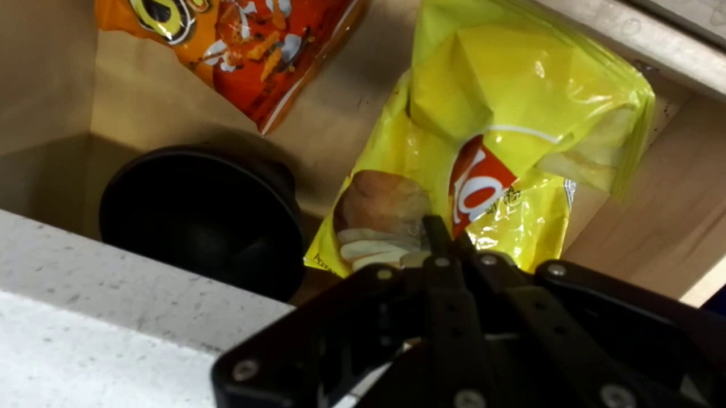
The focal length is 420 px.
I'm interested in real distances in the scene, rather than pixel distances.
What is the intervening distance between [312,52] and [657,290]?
0.23 m

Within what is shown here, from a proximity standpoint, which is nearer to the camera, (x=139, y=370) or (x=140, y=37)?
(x=139, y=370)

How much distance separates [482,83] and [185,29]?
154 mm

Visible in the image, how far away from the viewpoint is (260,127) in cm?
24.8

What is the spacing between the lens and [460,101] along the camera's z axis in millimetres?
143

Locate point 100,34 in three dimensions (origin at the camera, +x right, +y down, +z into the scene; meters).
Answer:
(-0.157, -0.101, 0.247)

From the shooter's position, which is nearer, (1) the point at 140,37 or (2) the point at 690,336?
(2) the point at 690,336

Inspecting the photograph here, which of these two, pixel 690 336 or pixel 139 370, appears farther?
pixel 139 370

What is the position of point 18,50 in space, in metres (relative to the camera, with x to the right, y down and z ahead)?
(-0.167, -0.074, 0.200)

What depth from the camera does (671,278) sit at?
23.0 centimetres

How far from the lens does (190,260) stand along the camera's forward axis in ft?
0.79

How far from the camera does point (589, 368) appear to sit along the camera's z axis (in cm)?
7.6

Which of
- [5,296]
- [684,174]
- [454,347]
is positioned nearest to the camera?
[454,347]

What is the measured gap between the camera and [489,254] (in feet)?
0.43

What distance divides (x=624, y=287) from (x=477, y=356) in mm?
59

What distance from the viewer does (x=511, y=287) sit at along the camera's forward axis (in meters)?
0.11

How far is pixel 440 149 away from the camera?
152 mm

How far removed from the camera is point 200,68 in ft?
0.71

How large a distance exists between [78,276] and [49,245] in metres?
0.02

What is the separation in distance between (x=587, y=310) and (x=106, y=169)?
0.29 meters

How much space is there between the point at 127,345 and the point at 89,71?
18.7 cm

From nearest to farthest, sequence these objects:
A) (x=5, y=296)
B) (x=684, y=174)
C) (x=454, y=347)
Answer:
(x=454, y=347) < (x=5, y=296) < (x=684, y=174)

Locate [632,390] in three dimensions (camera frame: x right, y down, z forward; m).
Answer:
(0.046, 0.032, 0.071)
